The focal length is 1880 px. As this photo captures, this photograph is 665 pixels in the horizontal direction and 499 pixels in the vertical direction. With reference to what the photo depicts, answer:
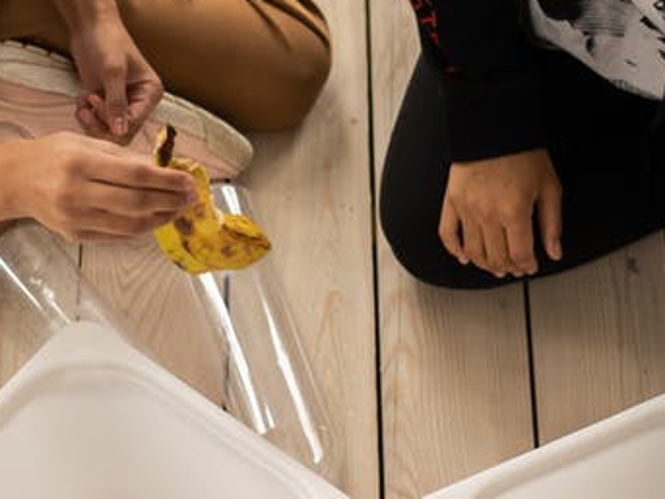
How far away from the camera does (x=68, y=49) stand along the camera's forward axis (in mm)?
1503

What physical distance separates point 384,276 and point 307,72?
0.18 metres

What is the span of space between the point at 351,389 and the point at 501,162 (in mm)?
243

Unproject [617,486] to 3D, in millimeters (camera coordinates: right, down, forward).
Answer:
(197, 164, 1304)

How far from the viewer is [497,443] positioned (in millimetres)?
1454

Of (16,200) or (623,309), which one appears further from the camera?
(623,309)

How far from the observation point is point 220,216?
1274 millimetres

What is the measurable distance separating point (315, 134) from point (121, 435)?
37cm

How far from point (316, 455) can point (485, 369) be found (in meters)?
0.15

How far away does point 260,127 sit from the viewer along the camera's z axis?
5.17 feet

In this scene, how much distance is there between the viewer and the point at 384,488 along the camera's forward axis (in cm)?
144

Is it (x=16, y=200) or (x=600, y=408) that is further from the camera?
(x=600, y=408)

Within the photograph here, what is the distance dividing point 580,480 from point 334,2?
0.56 m

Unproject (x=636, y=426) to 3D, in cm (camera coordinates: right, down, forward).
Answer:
(20, 12, 126)

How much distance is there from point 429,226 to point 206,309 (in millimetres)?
193

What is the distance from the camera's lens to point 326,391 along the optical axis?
1469 mm

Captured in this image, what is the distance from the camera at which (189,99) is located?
1544 mm

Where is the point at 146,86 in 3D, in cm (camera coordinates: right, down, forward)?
(-15, -13, 146)

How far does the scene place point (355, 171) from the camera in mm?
1570

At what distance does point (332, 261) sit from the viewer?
5.01 ft
